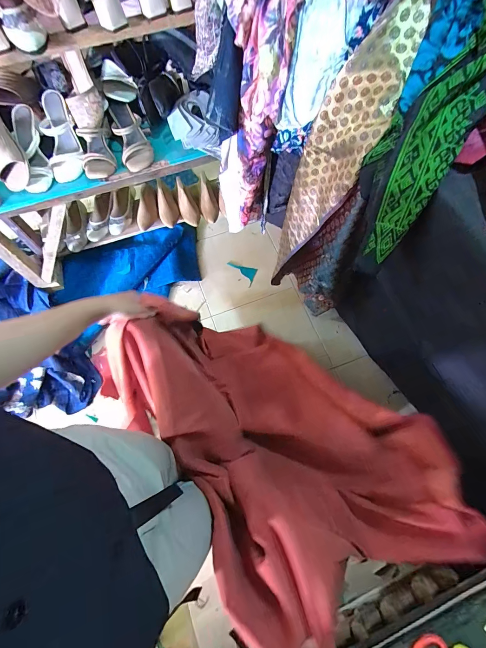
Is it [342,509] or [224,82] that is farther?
[342,509]

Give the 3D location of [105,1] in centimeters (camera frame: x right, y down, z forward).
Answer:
(-29.2, -68.6, 63.6)

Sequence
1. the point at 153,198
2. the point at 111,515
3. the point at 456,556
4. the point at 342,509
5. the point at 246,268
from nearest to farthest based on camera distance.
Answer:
the point at 111,515 < the point at 456,556 < the point at 342,509 < the point at 153,198 < the point at 246,268

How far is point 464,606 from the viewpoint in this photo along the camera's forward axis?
1.596 ft

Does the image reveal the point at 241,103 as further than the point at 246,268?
No

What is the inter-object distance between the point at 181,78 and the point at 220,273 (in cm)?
73.2

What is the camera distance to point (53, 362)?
1173mm

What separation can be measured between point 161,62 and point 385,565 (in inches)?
68.46

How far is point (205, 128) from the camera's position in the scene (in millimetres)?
803

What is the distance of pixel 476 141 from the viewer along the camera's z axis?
437 millimetres

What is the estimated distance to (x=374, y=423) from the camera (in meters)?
0.674

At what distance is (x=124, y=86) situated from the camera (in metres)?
0.839

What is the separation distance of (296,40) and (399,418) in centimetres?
74.2

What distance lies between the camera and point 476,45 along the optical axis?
43.2 centimetres

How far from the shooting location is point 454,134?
1.390 ft

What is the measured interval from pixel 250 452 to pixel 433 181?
2.339ft

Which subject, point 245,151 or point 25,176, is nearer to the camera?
point 245,151

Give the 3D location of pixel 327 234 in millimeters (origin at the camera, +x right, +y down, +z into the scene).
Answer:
(205, -215, 724)

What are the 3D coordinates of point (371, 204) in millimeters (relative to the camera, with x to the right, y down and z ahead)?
(223, -206, 516)

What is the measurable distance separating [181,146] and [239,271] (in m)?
0.645

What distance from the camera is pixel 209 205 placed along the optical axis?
4.117ft

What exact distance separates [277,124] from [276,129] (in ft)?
0.042

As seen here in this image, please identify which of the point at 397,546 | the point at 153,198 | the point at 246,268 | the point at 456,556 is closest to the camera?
the point at 456,556
